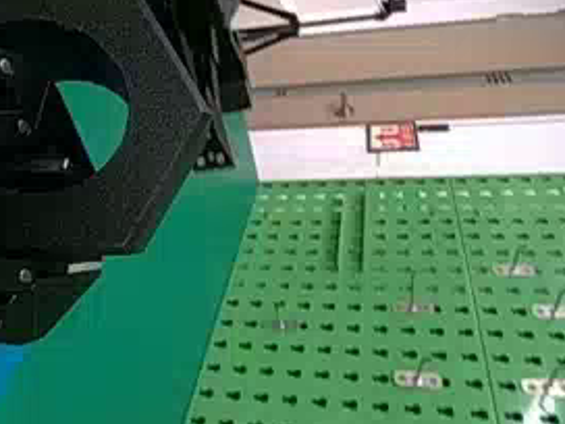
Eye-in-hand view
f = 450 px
Estimate depth: the spot at (x=15, y=393). (Unit: metres) Reply in plain English.

Looks like 0.405 m.

More than 0.3 m between the camera and the spot at (x=173, y=348)? Yes or no?

yes

So how far is the spot at (x=547, y=21) from the spot at (x=526, y=339)? (Unit: metres) Reply in plain English.

Around 2.003 m, point to point.

I need to know if the spot at (x=345, y=416) is closer than 2 m to the camera. Yes or no?

yes

How far is the spot at (x=526, y=339) from where the picture was taken? (Unit: metres) Reply in plain English.

0.766 m.

Any idea how far the spot at (x=15, y=393) is from the spot at (x=345, y=416)? (Unit: metres) Reply in plain English.

roughly 0.490 m

